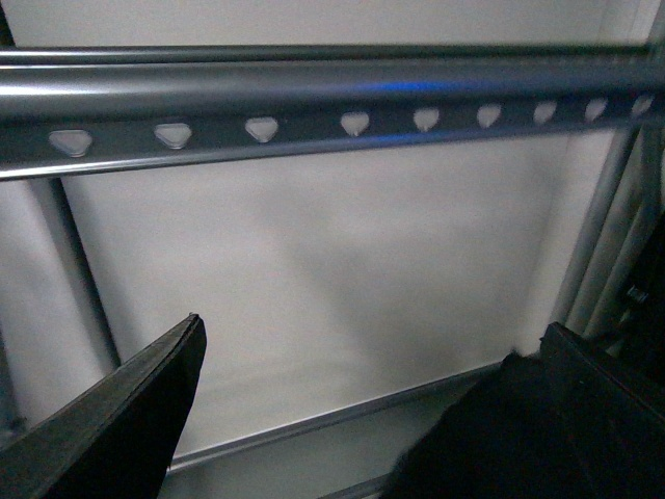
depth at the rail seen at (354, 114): 27.2 cm
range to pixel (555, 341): 9.6 cm
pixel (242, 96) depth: 23.6 cm
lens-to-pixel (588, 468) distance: 8.4 cm
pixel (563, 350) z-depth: 9.2 cm
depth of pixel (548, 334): 9.9 cm
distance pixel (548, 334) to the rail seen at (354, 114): 20.8 cm
